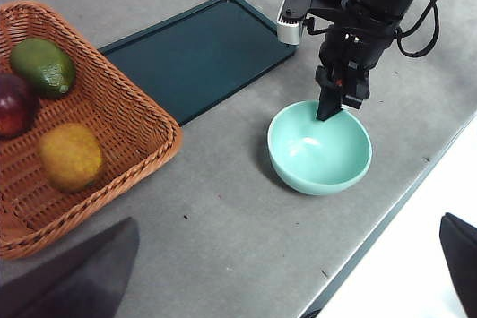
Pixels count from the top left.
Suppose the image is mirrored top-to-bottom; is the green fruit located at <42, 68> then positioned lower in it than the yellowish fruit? yes
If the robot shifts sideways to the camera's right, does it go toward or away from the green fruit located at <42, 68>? away from
